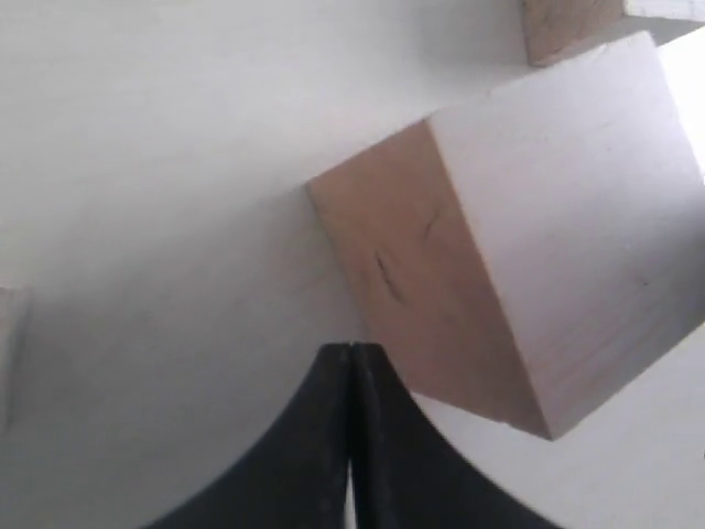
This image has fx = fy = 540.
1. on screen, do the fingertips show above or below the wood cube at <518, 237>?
Below
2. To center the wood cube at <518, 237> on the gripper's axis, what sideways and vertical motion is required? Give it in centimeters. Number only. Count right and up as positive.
(3.3, 3.3)
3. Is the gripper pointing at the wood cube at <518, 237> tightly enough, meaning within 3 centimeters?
No
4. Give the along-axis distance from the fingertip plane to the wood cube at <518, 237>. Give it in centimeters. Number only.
0.5
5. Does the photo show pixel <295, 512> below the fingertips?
Yes
